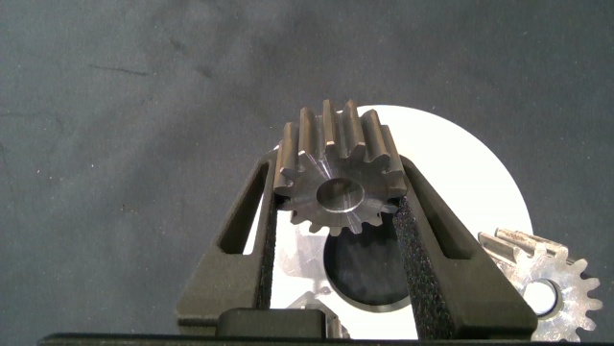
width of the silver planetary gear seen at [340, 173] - 4.1 cm
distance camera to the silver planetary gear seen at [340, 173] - 9.6 cm
